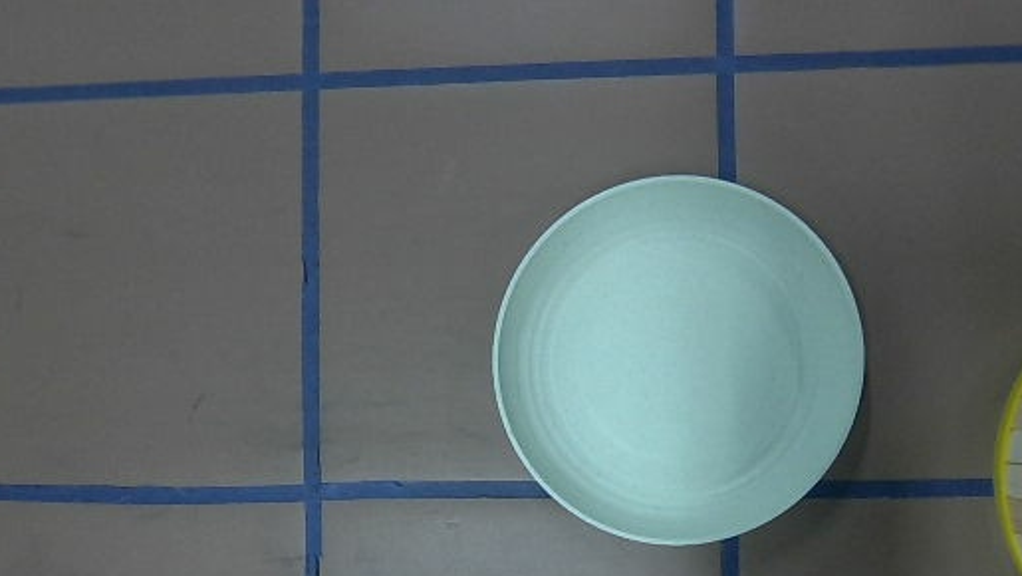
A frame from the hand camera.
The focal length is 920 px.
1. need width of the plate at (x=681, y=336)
Approximately 20.0 cm.
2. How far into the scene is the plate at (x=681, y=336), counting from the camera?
52.1 cm or so.
